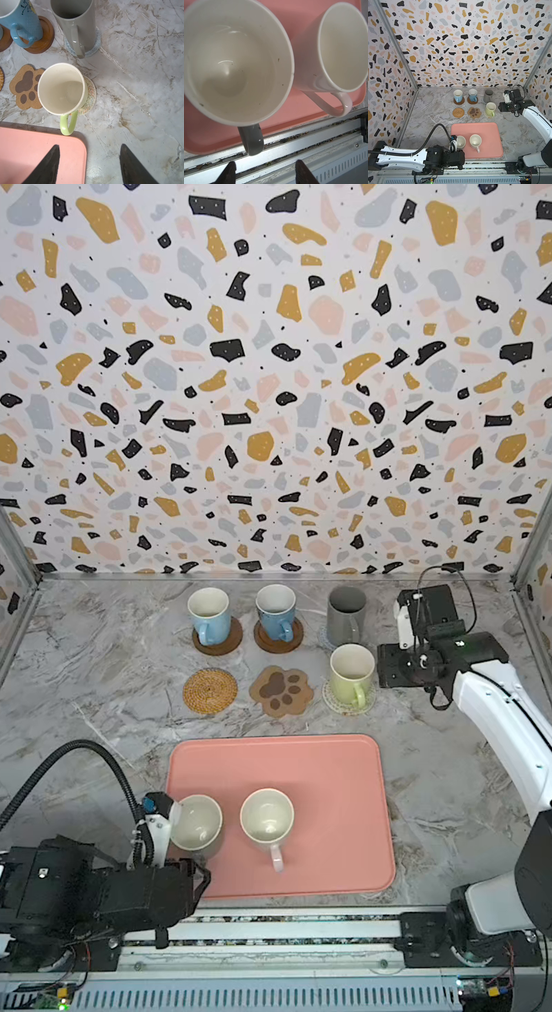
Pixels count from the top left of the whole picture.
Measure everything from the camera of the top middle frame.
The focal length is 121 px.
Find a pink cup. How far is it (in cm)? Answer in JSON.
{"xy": [344, 46], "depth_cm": 15.3}
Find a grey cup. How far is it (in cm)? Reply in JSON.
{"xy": [232, 59], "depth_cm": 15.1}
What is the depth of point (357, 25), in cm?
13.1
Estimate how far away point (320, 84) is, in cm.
12.1
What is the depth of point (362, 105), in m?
0.305
